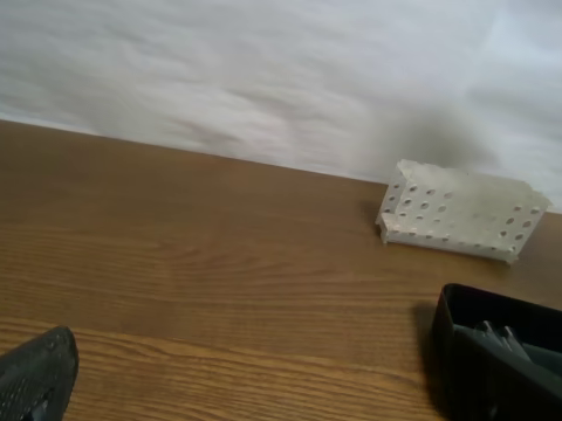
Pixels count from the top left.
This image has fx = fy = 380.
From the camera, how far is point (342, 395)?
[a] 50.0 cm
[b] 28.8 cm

b

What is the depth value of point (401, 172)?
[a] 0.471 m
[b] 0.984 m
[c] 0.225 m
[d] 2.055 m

a

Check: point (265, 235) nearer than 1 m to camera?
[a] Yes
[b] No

a

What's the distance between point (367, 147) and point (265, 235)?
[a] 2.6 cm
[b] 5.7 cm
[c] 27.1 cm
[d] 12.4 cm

c

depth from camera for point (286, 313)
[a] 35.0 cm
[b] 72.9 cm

a

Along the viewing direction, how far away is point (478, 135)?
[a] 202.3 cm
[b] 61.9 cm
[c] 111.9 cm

b

